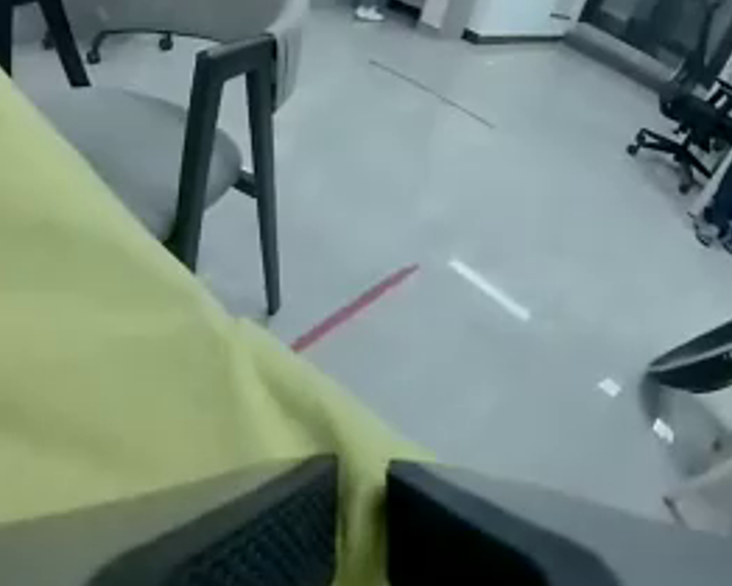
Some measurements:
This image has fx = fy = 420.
(1) Compute the depth difference, point (535,51) minus point (694,431). Use inches. Roughly is fine.
Solution: about 95 inches
(2) how far away is point (4,238) from the camera in this shot
Use inches. Roughly is fine.
Solution: about 5 inches
(3) How much farther than point (236,193) is point (691,230) from the camera in inches? Roughly is fine.
Solution: about 24 inches
(4) Is point (484,230) more distant from the camera than 70 inches?
Solution: no
(5) how far apart point (535,51) and point (37,219)
Use inches. Roughly is fine.
Solution: about 168 inches
(6) What's the distance from my viewpoint to point (37,219) in inches? Roughly is fine.
Solution: about 6 inches
(7) need distance point (236,193) to point (691,230)
Use inches. Roughly is fine.
Solution: about 82 inches
